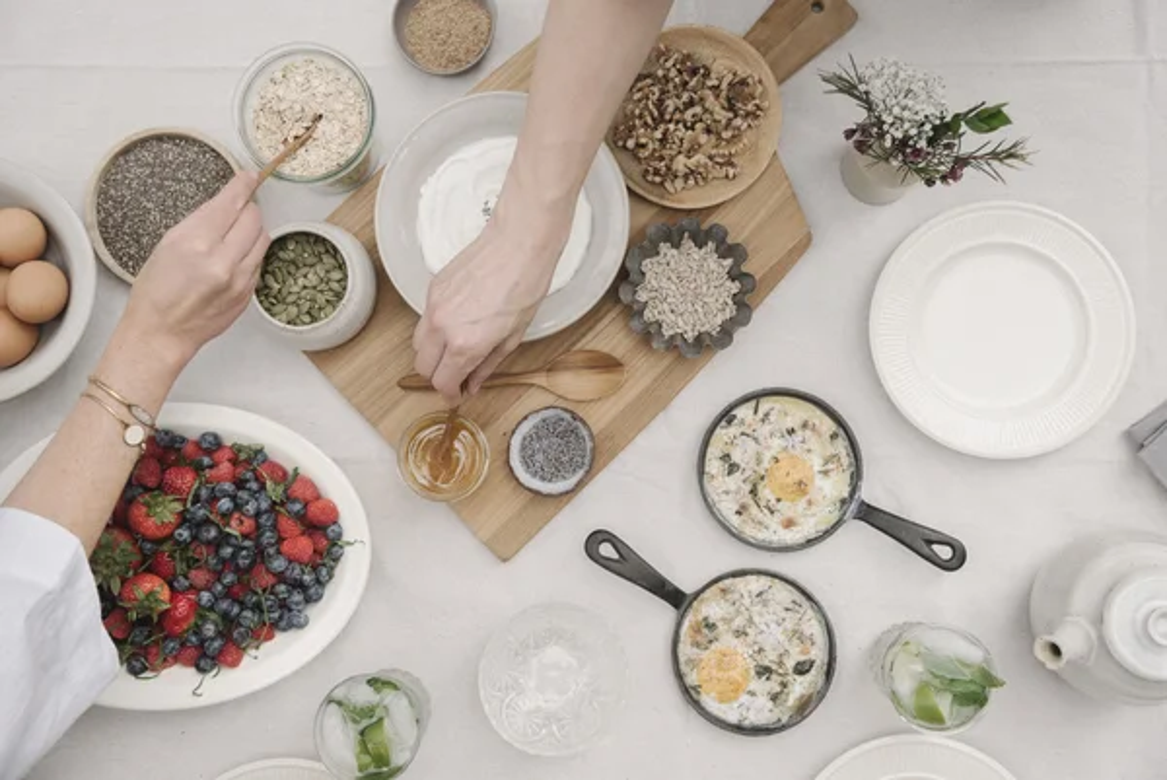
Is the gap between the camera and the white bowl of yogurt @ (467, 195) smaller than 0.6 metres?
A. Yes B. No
B. No
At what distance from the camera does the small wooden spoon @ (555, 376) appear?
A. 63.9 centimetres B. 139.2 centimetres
B. 139.2 centimetres
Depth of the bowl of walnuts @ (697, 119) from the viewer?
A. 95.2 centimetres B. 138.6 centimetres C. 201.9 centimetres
B. 138.6 centimetres
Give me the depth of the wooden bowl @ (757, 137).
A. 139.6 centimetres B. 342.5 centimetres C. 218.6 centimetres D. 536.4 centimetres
A. 139.6 centimetres
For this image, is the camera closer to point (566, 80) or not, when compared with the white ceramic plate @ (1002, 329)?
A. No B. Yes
B. Yes
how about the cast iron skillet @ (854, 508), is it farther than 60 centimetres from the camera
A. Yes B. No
A. Yes
